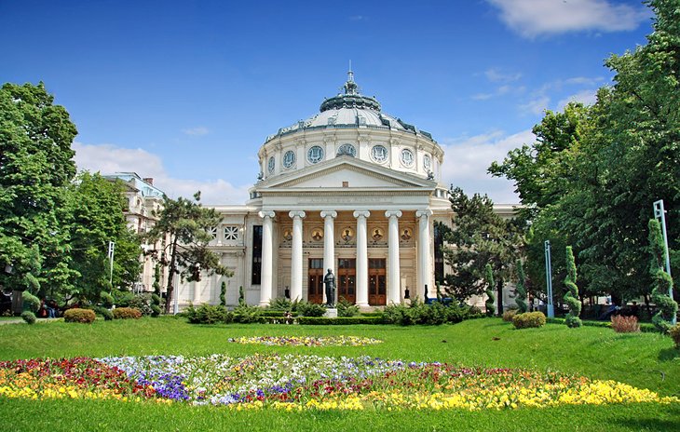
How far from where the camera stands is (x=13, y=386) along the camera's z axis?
11.0 metres

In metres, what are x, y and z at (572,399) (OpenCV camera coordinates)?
(4.39, 3.48, 10.43)

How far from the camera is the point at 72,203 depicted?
3594 cm

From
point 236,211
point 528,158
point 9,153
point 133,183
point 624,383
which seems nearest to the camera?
point 624,383

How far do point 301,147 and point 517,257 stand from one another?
27.6m

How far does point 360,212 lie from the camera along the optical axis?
4962cm

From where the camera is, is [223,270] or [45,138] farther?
[223,270]

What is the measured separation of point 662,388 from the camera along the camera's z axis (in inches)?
457

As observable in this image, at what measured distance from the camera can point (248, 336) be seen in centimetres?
2555

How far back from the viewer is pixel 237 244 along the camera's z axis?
59.4 metres

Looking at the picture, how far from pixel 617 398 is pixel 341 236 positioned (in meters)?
45.9

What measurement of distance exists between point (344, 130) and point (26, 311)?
41.6 metres

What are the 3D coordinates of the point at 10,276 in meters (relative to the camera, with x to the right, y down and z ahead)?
(-20.04, 3.66, 33.56)

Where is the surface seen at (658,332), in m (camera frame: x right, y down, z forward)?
(9.61, 3.53, 16.67)

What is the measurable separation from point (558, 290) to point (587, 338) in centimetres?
2096

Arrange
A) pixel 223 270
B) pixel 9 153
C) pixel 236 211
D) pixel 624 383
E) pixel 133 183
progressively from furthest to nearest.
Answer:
pixel 133 183, pixel 236 211, pixel 223 270, pixel 9 153, pixel 624 383

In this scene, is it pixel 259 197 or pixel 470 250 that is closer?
pixel 470 250

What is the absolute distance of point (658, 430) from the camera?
27.4 feet

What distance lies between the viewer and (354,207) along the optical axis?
4994 centimetres

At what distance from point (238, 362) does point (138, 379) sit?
3.62m

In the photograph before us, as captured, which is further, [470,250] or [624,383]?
[470,250]

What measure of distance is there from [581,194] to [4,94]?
33.4 metres

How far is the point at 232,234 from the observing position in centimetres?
5975
